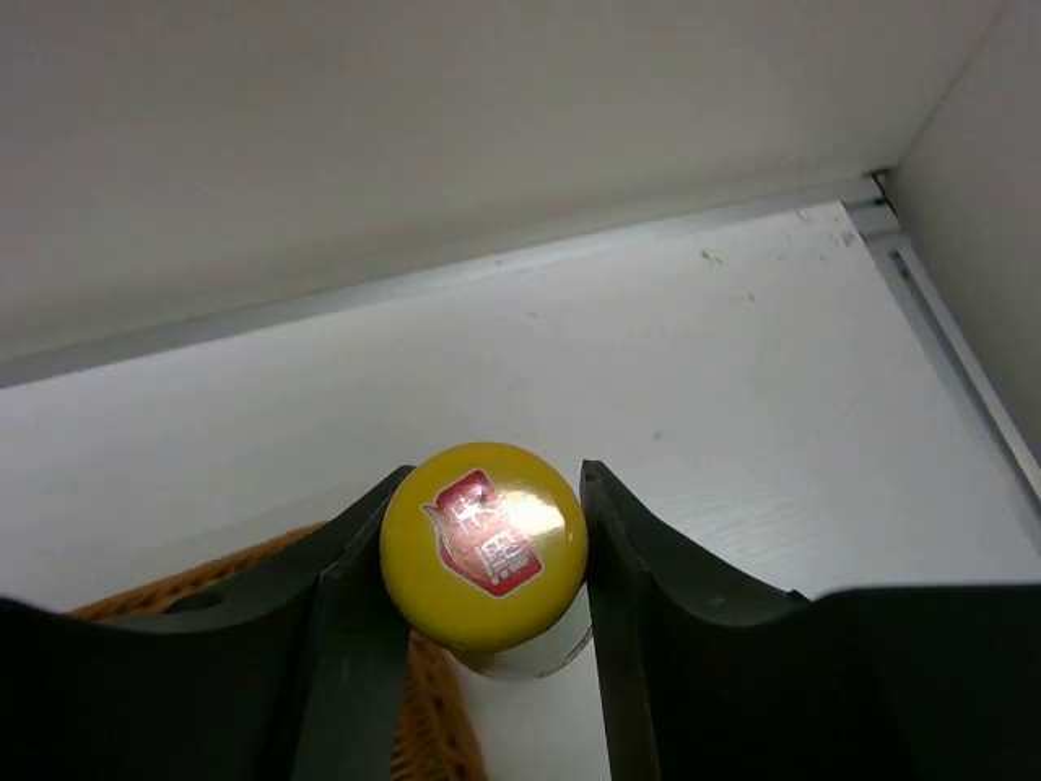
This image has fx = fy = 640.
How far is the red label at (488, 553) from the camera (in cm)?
9.8
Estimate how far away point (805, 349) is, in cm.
42.1
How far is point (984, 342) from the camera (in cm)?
43.7
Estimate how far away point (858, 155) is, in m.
0.473
